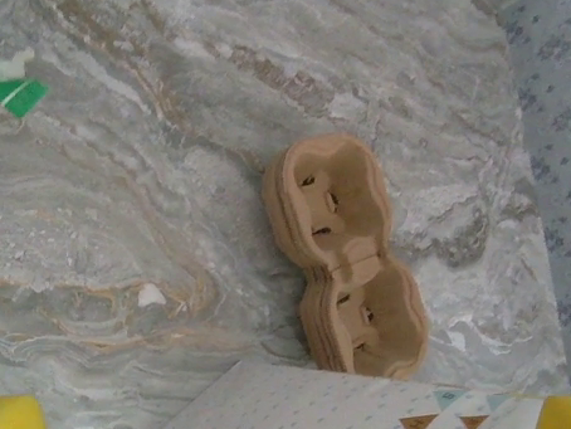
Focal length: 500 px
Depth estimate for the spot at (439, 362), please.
Approximately 53.8 cm.
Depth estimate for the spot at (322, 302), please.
Approximately 38.6 cm.
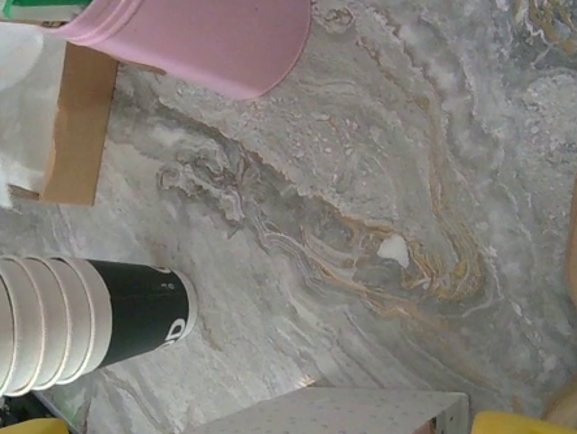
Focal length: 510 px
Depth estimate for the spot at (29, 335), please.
Approximately 27.5 cm.
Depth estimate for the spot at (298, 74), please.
Approximately 36.8 cm.
